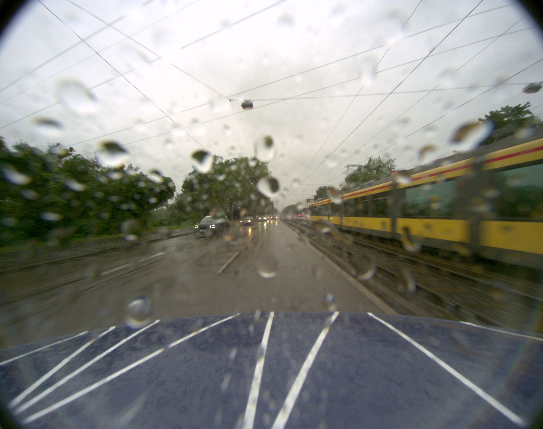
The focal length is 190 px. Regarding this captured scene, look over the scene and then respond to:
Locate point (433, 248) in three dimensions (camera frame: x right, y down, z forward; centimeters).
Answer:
(539, 106, 639)

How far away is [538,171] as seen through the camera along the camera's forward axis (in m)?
3.88

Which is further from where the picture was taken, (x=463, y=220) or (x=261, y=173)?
(x=261, y=173)

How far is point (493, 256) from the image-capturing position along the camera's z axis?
466 centimetres

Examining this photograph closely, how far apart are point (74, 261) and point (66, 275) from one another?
8.24 ft

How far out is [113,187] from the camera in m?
14.2

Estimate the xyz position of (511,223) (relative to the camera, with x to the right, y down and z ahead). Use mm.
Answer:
(5427, 147, 4325)

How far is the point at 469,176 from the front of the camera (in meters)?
5.27

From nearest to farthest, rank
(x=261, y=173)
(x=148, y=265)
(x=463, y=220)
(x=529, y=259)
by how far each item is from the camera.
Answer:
1. (x=529, y=259)
2. (x=463, y=220)
3. (x=148, y=265)
4. (x=261, y=173)

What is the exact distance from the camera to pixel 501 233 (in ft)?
14.7

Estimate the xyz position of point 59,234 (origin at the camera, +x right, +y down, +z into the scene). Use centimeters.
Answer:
(-1525, 125, 1363)

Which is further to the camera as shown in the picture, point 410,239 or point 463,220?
point 410,239

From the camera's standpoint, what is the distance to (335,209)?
16.8m

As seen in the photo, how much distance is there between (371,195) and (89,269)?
12690mm

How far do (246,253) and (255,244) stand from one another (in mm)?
2261

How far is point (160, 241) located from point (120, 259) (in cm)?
524

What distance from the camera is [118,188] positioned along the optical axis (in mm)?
13976

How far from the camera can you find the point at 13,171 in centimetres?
862

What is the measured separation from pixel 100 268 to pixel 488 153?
12.3m

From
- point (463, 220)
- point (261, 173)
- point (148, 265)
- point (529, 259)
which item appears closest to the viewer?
point (529, 259)

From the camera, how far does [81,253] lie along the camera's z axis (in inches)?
340

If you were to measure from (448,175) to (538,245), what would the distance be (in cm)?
275

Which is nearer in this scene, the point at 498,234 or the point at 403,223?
the point at 498,234
